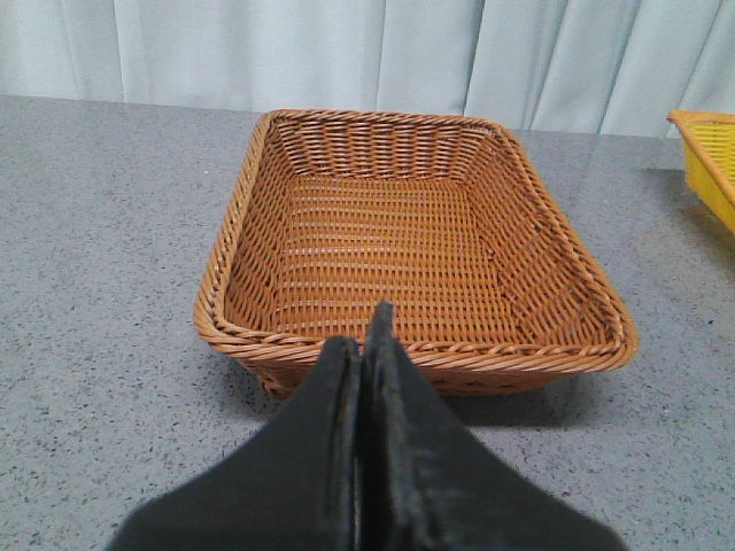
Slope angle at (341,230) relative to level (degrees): 1
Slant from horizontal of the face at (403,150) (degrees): 73
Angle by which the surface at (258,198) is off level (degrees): 69
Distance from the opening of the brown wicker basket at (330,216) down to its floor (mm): 58
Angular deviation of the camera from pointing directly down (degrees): 54
